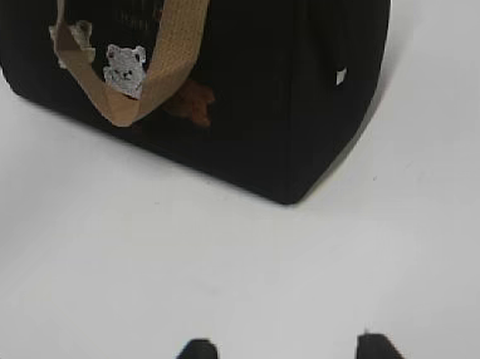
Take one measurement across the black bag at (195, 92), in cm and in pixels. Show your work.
True size ≈ 29.7 cm
Edge pixels: (15, 92), (375, 92)
Size in the image = 375 - 15 = 360 px
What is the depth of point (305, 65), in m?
0.376
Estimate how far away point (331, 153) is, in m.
0.462
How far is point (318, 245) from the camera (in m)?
0.433
